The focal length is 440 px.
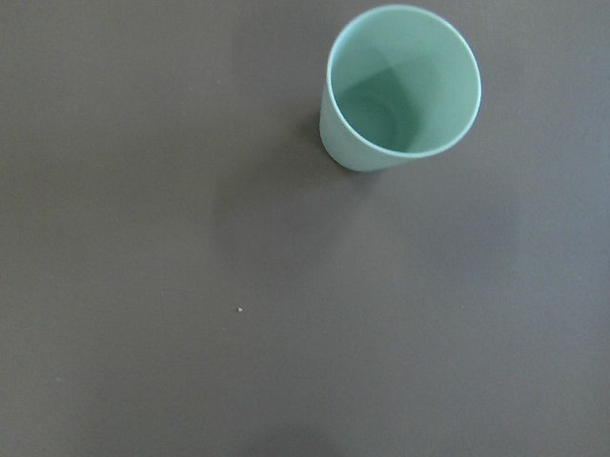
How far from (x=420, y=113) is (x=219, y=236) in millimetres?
145

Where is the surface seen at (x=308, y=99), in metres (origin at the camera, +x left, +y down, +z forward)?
(-0.002, -0.088, 0.295)

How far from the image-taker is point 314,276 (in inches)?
11.16

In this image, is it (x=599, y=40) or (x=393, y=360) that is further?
(x=599, y=40)

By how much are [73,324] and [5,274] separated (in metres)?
0.050

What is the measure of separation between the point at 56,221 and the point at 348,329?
0.633 feet

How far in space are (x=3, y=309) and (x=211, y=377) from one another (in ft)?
0.427

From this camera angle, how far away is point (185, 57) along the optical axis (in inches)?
11.39

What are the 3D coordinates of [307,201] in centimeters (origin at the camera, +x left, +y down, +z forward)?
(-0.1, -1.9, 28.8)

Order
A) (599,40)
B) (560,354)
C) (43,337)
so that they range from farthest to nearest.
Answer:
1. (599,40)
2. (560,354)
3. (43,337)

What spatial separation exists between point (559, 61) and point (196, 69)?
0.838 ft

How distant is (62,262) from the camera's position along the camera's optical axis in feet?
0.885

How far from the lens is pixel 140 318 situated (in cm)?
27.2

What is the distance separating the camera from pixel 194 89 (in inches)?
11.34

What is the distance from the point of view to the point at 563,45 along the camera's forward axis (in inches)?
12.54

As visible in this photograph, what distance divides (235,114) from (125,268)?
0.393 ft

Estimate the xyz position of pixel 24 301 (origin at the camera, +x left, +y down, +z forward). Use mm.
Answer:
(169, 42, 265)

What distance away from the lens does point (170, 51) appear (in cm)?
28.9

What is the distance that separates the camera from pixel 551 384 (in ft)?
0.968

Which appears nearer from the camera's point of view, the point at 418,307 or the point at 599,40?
the point at 418,307

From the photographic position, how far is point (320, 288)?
283 millimetres

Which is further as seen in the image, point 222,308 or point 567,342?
point 567,342

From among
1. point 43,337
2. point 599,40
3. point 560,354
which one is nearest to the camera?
point 43,337
